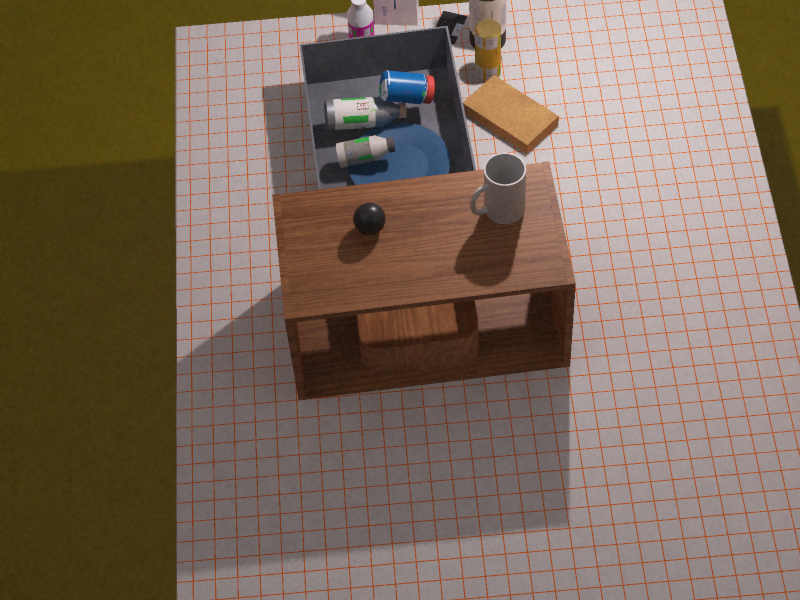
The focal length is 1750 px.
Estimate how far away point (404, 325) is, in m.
3.245
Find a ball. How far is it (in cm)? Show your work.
Position in the image: (369, 218)
Opposite edges: (353, 219), (385, 219)
Apparent size = 385 - 353 = 32 px
True size ≈ 5.5 cm
Distance = focal length × true size / apparent size = 1750 × 5.5 / 32 = 300.8 cm
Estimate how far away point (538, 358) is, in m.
3.194
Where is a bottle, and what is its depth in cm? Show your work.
Position in the image: (364, 150)
Opposite edges: (337, 155), (394, 144)
Apparent size = √((394 - 337)² + (155 - 144)²) = 58 px
True size ≈ 11.3 cm
Distance = focal length × true size / apparent size = 1750 × 11.3 / 58 = 340.9 cm
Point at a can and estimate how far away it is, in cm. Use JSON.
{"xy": [487, 49], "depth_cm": 351.5}
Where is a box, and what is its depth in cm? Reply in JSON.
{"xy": [510, 114], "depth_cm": 350.6}
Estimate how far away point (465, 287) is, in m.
2.985
